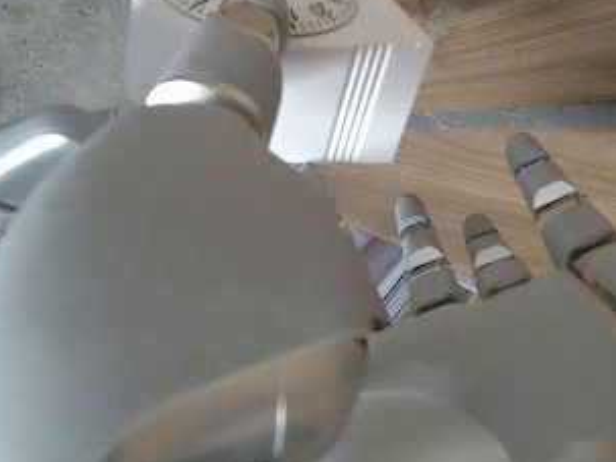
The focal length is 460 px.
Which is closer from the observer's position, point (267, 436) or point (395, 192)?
point (267, 436)

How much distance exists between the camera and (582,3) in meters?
0.22

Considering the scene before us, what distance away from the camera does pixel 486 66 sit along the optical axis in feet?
1.03

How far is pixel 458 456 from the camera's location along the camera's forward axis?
5.5 cm

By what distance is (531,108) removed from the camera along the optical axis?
306 millimetres

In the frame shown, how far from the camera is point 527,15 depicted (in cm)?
25.4

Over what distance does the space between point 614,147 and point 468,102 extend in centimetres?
12.4

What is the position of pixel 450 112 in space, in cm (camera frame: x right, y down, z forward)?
(13.0, -9.9, 39.2)

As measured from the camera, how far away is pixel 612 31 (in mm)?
217

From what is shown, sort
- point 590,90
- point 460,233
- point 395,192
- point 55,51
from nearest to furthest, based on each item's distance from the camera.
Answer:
point 590,90 < point 460,233 < point 395,192 < point 55,51

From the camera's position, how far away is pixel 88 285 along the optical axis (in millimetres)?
56

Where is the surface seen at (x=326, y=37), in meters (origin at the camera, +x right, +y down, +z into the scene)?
(0.007, -0.059, 0.150)

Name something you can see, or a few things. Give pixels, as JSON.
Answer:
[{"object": "timer", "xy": [283, 55]}]

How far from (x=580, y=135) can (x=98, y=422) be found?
0.33 metres

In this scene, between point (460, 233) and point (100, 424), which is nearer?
point (100, 424)

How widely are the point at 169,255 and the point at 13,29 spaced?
0.98m

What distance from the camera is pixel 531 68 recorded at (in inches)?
11.03

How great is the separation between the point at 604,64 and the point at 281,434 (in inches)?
10.77
